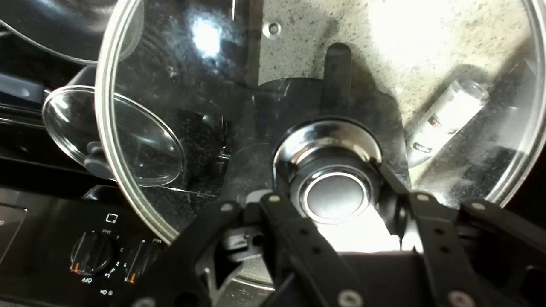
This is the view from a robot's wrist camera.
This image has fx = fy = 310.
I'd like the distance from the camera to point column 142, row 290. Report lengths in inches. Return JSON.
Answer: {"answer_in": 3.1}
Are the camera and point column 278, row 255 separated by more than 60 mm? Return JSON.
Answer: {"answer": true}
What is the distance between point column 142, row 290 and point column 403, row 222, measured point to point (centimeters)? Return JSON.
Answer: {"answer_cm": 10.3}
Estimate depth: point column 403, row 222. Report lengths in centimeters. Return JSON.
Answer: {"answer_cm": 13.3}
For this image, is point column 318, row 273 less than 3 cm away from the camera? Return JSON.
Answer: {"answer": false}
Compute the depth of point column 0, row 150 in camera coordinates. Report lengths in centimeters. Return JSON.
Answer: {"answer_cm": 53.9}
